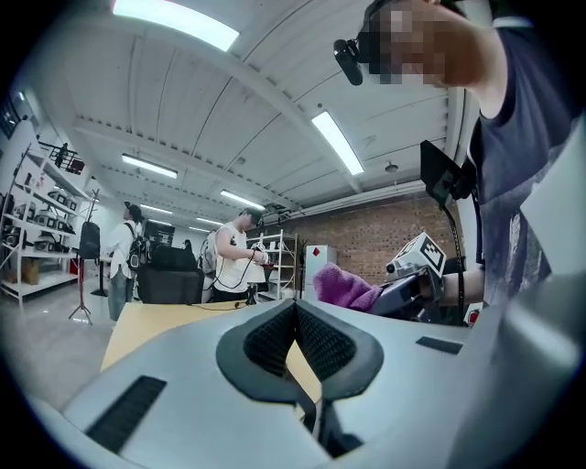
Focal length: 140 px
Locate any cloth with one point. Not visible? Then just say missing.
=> 343,287
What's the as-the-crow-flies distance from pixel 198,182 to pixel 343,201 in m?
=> 3.67 metres
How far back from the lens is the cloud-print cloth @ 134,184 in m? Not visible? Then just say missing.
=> missing
